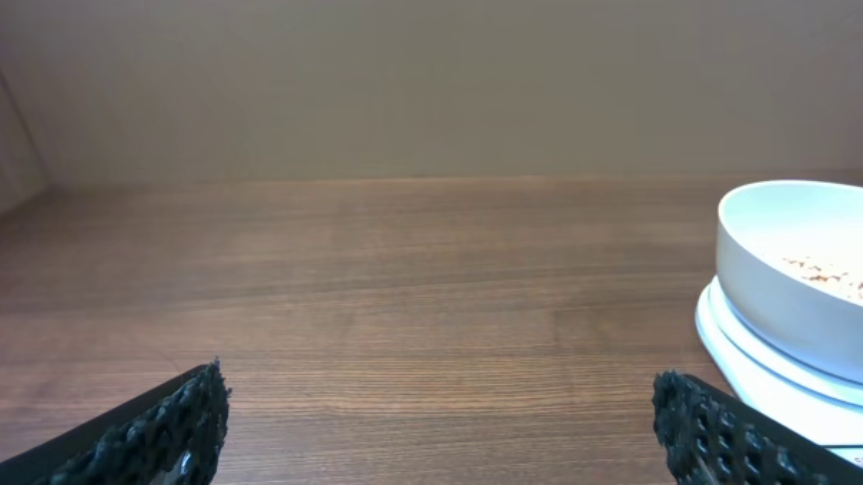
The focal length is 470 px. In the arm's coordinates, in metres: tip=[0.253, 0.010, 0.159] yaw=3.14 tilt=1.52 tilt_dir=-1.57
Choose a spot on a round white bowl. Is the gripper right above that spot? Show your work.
Round white bowl: pixel (838, 223)
Spot straight below the gripper: below the image
Gap right in the image ≈ 0.285 m
Gap up in the image ≈ 0.235 m
Image right, in the arm's axes = (cos(yaw), sin(yaw)) = (cos(3.14), sin(3.14)) = (-1.000, 0.002)
Image up, in the arm's axes = (-sin(yaw), cos(yaw)) = (-0.002, -1.000)
Move = gap right * image right + gap up * image up = 0.285 * (-1.000, 0.002) + 0.235 * (-0.002, -1.000) = (-0.285, -0.234) m
New position = tip + move = (0.253, 0.010) + (-0.285, -0.234) = (-0.032, -0.224) m
Length of the move = sqrt((-0.285)^2 + (-0.234)^2) = 0.369 m
Lined up (within 0.02 m)? 0.369 >= 0.02, so no
